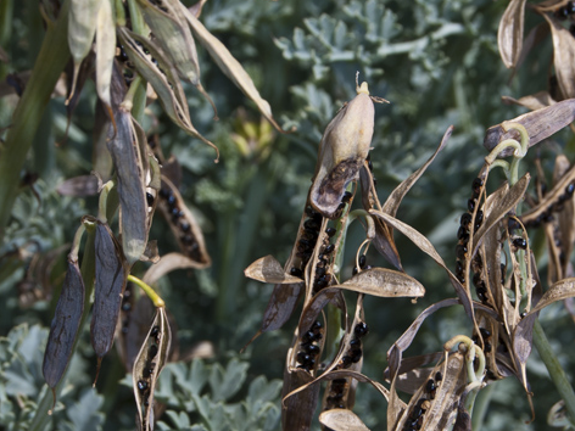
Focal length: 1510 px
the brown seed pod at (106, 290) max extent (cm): 2
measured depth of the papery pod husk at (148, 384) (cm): 21
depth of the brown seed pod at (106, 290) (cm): 20
